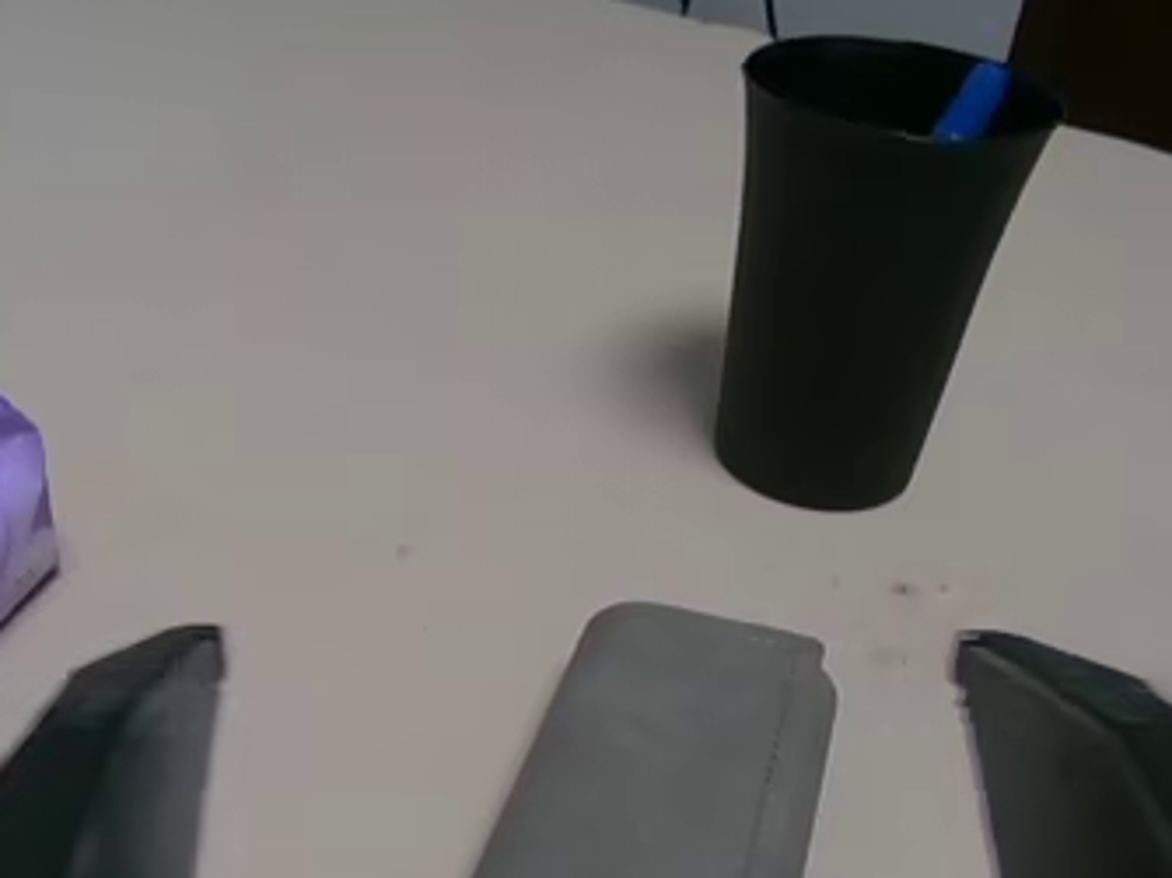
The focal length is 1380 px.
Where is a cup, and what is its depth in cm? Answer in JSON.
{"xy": [872, 215], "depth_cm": 33.2}
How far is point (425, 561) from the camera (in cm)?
36.3
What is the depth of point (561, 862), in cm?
24.5
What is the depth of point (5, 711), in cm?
31.0
